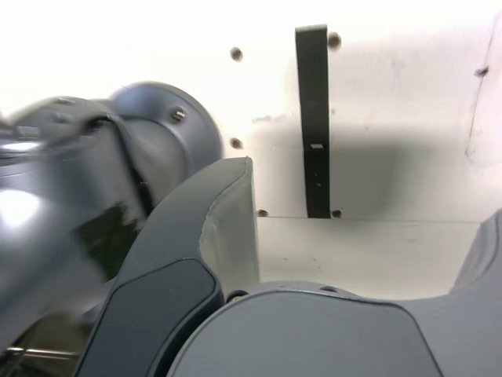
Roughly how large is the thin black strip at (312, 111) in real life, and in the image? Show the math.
Physical size ~ 14.9 cm
Endpoints: (311, 26), (315, 218)
Apparent size = sqrt((315 - 311)**2 + (218 - 26)**2) = 192 px
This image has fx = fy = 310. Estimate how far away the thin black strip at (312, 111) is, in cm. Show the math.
Distance from the camera = focal length * physical size / apparent size = 310 * 14.9 / 192 = 24.1 cm
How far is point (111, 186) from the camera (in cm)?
16.3
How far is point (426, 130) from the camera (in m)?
0.209
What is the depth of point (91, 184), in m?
0.153
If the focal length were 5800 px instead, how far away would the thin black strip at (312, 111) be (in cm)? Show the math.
Distance from the camera = focal length * physical size / apparent size = 5800 * 14.9 / 192 = 450.1 cm
